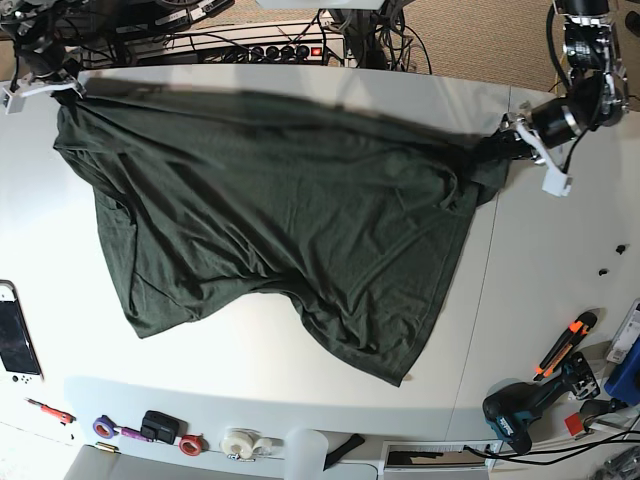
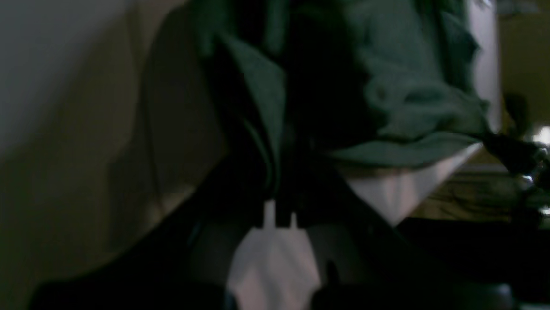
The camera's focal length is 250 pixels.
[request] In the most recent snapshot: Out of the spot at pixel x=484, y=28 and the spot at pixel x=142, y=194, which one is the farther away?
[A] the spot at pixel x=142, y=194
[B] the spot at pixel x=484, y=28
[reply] B
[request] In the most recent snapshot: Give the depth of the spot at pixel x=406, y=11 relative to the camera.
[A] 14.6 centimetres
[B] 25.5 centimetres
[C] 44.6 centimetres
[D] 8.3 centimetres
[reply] B
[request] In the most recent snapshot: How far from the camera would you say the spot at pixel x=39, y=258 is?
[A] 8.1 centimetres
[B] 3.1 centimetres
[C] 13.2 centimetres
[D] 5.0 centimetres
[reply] A
